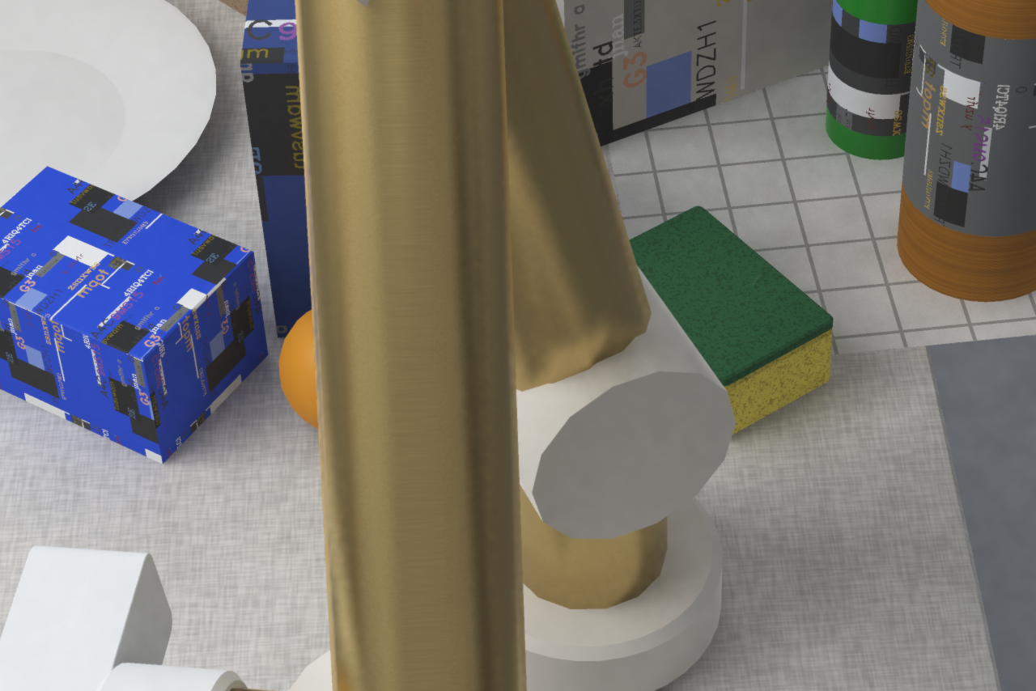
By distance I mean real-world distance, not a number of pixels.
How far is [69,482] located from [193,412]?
0.06m

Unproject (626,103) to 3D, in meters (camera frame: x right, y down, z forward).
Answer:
(0.053, -0.117, 1.277)

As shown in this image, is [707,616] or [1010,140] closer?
[707,616]

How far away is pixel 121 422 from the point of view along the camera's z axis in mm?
1142

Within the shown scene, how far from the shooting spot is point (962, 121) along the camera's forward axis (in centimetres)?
113.4

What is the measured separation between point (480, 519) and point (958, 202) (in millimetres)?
419

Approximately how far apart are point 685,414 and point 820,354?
0.679ft

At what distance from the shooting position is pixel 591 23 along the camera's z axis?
123.2 centimetres

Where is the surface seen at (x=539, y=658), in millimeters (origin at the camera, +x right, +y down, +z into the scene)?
(8, 122, 1025)

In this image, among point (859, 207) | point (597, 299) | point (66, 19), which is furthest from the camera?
point (66, 19)

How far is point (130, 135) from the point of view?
4.260ft

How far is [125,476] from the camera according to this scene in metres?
1.14

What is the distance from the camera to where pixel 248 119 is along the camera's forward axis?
3.641 ft

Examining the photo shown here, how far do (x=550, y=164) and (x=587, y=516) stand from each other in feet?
0.53

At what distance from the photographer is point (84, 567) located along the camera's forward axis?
0.92m

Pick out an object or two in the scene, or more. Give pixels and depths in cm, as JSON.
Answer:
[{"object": "box", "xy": [122, 314], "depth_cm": 112.0}]

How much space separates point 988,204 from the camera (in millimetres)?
1160

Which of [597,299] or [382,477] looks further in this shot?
[597,299]
